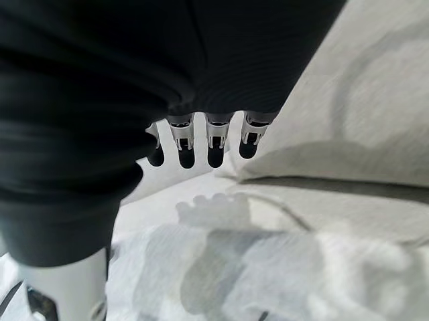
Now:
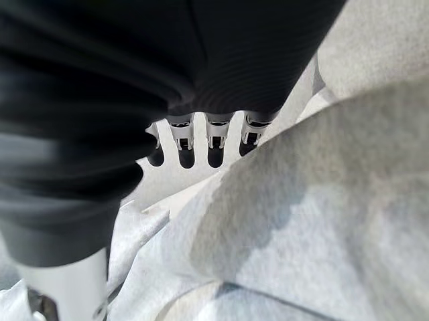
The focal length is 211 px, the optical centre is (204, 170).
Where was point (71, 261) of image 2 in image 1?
on the gripper
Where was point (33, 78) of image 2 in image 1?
on the gripper
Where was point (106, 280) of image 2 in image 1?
on the gripper
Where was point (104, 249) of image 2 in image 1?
on the gripper
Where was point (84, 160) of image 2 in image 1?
on the gripper
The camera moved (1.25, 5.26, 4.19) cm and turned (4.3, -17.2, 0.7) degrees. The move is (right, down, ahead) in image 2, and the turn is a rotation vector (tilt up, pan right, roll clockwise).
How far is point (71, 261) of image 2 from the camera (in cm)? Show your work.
Match in image 1: it moves with the camera, so can't triangulate
Depth ≈ 6.0 cm
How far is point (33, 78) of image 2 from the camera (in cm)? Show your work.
Match in image 1: it moves with the camera, so can't triangulate
Depth ≈ 4.2 cm
